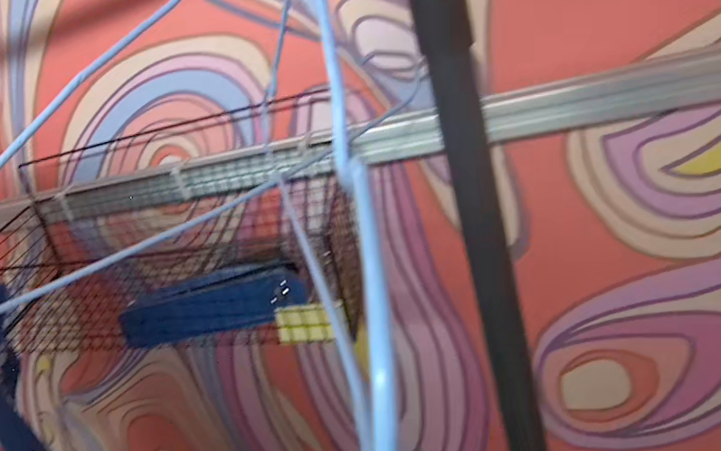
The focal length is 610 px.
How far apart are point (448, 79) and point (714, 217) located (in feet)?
1.183

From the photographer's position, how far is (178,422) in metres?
0.778

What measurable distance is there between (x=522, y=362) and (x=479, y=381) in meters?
0.318

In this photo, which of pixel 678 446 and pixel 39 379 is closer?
pixel 678 446

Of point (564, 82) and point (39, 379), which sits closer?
point (564, 82)

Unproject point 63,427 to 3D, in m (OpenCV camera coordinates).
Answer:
(-0.418, 0.270, 0.817)

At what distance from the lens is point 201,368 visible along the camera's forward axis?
742 mm

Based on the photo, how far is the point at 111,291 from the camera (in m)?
0.719

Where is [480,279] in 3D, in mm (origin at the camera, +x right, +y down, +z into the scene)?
(57, 24, 359)

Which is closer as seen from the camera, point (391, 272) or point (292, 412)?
point (391, 272)

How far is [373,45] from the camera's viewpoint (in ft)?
1.841

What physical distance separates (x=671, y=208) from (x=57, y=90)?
0.591 metres

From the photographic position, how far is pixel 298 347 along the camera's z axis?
27.88 inches

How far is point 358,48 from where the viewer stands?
56.4cm

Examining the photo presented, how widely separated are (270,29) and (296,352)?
339 millimetres

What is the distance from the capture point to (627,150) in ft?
1.882

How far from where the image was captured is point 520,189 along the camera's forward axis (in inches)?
23.61
